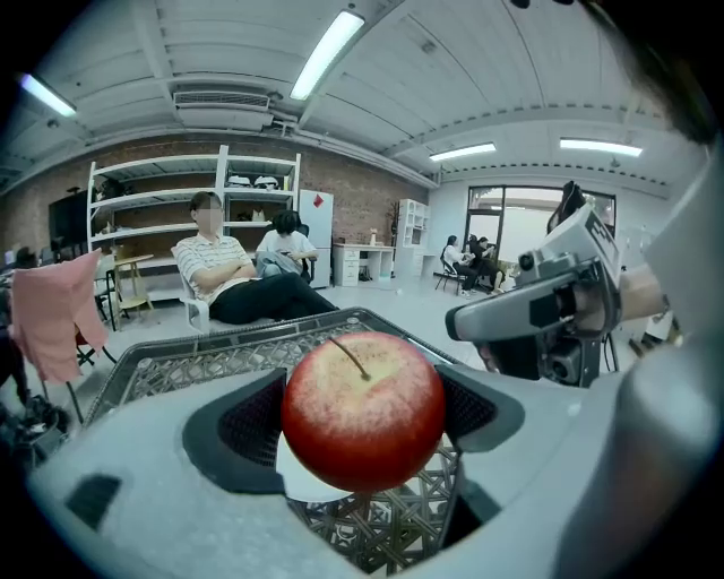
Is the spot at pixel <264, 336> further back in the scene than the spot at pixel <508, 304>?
yes
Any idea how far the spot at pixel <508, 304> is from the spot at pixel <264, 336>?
41 centimeters
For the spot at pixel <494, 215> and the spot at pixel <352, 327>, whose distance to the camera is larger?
the spot at pixel <494, 215>
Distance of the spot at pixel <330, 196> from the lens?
248 centimeters
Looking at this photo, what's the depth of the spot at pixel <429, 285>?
379 centimeters
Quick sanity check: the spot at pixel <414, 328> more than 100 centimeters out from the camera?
yes
